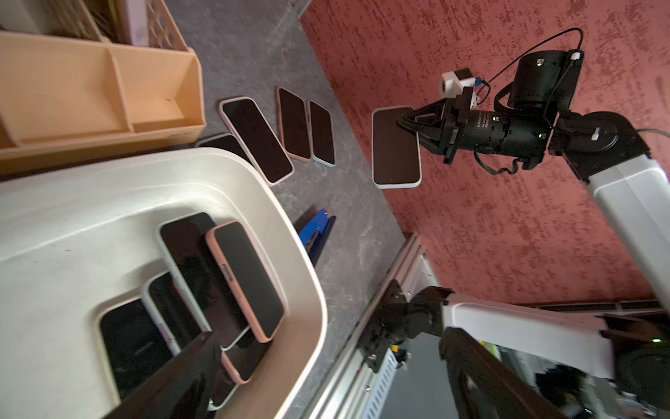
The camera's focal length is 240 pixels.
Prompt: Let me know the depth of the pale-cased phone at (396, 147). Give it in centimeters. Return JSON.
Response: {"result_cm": 38.7}

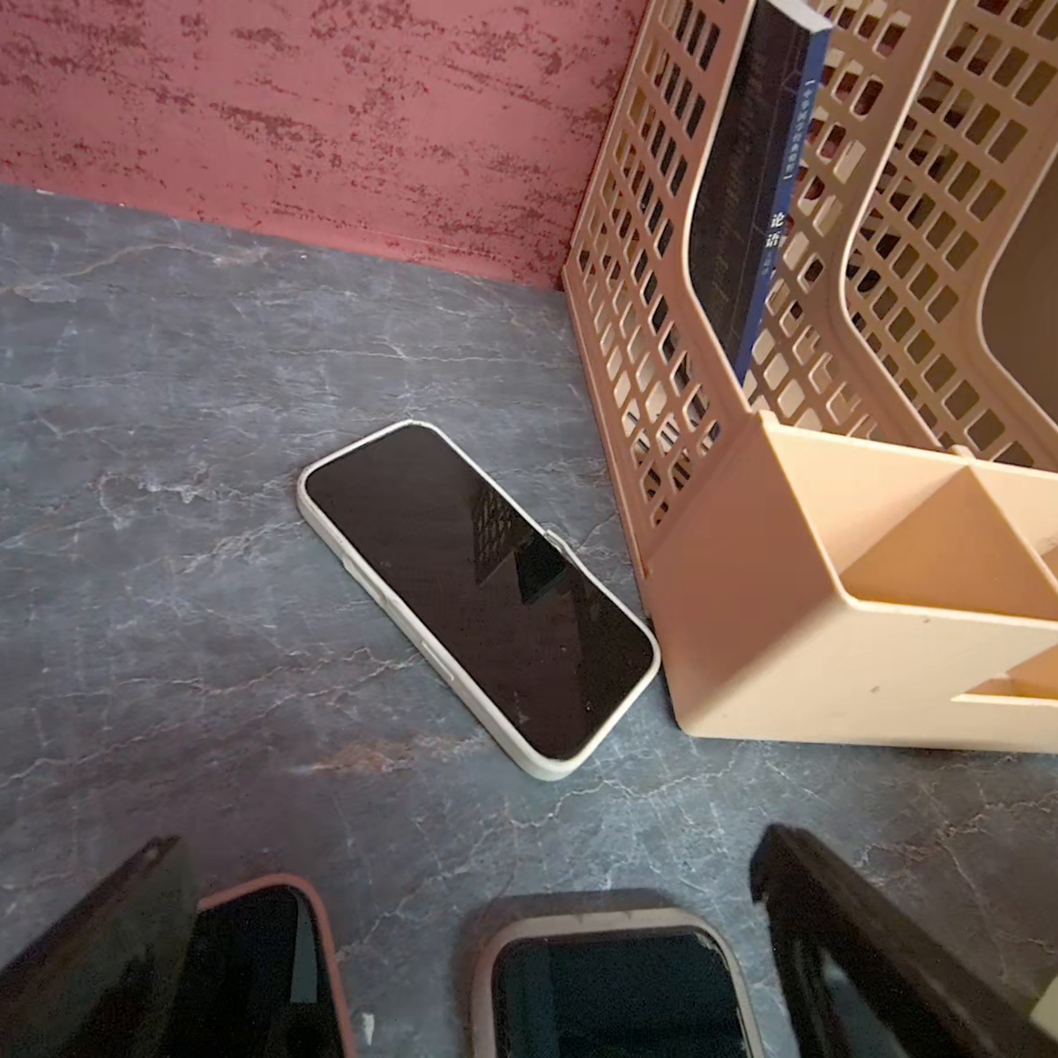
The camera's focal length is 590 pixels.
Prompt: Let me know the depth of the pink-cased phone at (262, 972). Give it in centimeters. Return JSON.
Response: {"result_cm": 14.6}

